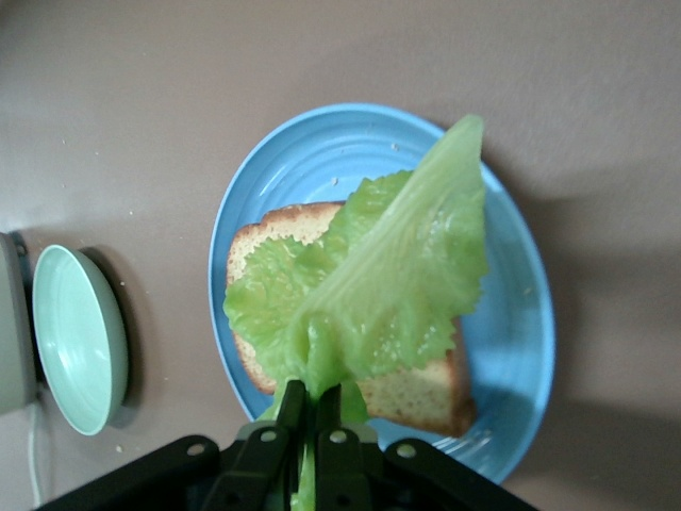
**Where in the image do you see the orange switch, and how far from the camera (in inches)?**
can't see any orange switch

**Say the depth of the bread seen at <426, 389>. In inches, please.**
7.1 in

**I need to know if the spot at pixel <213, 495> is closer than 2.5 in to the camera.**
nope

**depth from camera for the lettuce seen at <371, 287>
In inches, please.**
5.1 in

